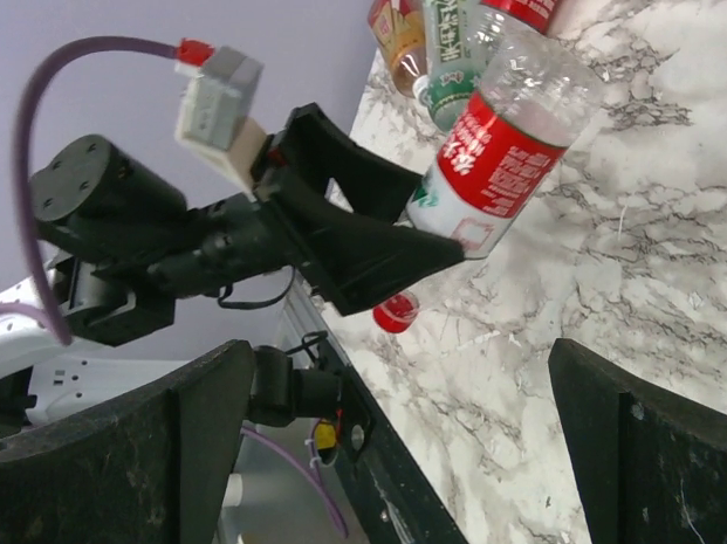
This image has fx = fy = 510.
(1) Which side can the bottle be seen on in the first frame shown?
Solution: Right
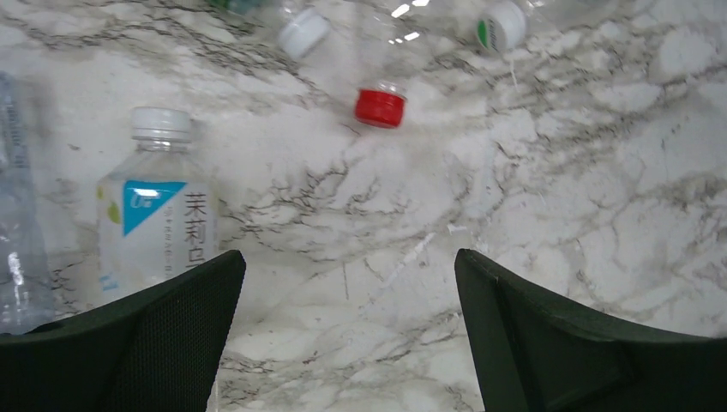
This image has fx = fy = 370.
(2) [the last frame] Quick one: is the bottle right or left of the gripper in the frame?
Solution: Left
